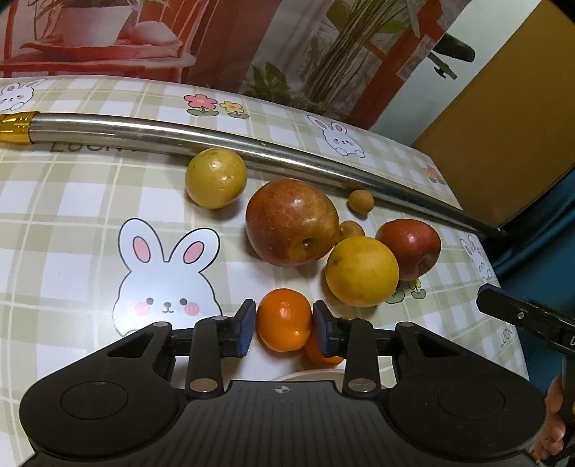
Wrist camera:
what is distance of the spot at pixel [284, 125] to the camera 304 mm
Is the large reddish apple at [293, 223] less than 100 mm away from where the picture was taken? no
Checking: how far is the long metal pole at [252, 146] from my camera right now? 214 mm
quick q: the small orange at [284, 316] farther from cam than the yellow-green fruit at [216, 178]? no
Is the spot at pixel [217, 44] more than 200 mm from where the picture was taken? yes
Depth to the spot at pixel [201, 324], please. 96 mm
